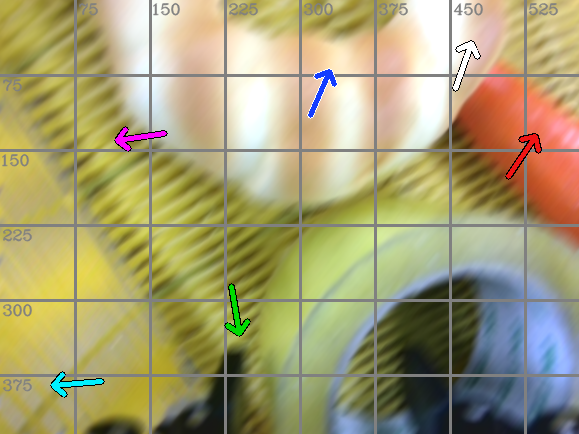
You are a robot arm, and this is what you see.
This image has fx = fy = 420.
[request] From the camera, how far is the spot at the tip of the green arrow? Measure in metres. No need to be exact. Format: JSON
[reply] {"value_m": 0.16}
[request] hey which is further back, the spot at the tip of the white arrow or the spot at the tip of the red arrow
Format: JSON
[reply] {"value": "spot at the tip of the red arrow"}
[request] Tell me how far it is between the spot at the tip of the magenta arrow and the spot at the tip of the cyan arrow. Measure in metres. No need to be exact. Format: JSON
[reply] {"value_m": 0.08}
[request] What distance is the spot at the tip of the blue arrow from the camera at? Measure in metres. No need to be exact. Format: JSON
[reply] {"value_m": 0.11}
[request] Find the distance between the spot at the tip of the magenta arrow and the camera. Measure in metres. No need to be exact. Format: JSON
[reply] {"value_m": 0.14}
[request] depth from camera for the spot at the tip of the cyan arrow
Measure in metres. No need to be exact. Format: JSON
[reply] {"value_m": 0.12}
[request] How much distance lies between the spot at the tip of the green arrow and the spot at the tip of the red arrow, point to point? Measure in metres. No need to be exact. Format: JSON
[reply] {"value_m": 0.13}
